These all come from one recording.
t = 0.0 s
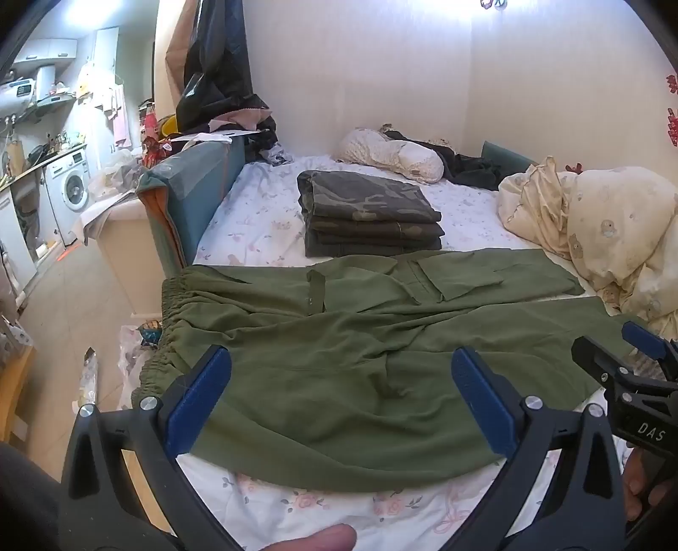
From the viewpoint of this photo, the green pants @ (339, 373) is 0.30m away.
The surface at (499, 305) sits 0.41m from the camera.
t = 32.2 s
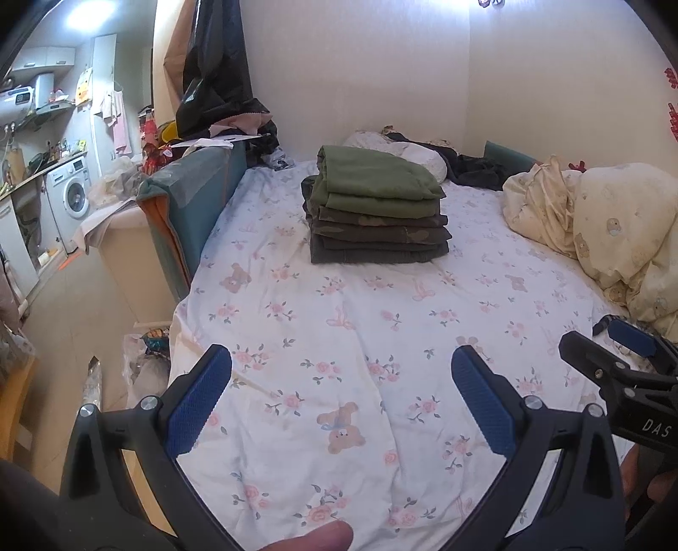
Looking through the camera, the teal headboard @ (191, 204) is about 0.42m away.
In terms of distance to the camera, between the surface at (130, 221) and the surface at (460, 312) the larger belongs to the surface at (130, 221).
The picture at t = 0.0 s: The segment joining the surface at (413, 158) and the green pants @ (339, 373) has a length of 1.09m.
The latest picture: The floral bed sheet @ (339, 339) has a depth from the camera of 0.37m.
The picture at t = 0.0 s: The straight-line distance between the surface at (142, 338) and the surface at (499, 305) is 1.01m.
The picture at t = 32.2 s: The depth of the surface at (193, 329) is 0.34m.
